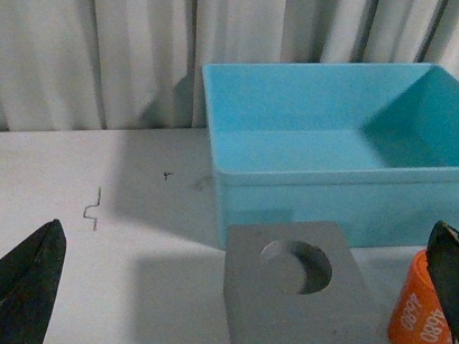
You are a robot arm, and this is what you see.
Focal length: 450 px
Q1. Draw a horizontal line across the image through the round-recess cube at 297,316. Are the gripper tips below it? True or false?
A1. False

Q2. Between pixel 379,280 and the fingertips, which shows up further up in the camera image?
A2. The fingertips

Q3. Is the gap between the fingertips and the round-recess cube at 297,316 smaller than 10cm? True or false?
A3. False

